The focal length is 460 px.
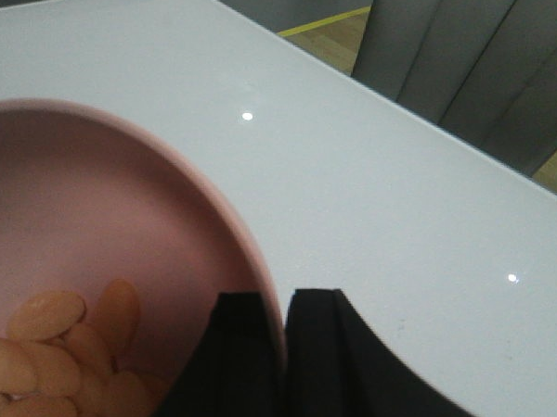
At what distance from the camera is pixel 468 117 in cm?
98.9

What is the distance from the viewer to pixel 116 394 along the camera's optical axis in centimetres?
15.7

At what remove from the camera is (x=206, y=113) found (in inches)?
19.92

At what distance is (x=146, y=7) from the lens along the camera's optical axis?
65.9 centimetres

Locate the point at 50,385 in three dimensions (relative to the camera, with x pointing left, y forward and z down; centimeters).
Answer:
(7.4, 15.0, 5.8)

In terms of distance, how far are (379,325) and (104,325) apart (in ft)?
0.794

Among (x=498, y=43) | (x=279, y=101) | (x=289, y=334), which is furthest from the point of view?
(x=498, y=43)

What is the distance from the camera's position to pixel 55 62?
0.513 metres

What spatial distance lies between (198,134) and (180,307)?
0.340 meters

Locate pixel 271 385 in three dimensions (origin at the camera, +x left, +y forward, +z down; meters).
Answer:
(0.001, 0.081, 0.031)

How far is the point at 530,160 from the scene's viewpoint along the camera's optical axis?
2.827ft

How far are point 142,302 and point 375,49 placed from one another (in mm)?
925

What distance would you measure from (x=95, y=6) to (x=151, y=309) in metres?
0.600

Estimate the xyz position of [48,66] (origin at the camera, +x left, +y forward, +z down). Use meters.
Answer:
(0.255, 0.504, -0.158)

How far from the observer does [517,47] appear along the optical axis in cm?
88.9

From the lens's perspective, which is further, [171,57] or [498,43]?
[498,43]

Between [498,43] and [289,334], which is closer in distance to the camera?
[289,334]

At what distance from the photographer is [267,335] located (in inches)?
3.75

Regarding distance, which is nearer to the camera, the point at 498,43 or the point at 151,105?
the point at 151,105

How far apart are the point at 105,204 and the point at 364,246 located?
295 mm

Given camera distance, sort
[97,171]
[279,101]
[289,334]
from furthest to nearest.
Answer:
[279,101] → [97,171] → [289,334]

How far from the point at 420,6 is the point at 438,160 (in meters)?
0.528

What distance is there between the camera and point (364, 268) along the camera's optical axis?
393 millimetres
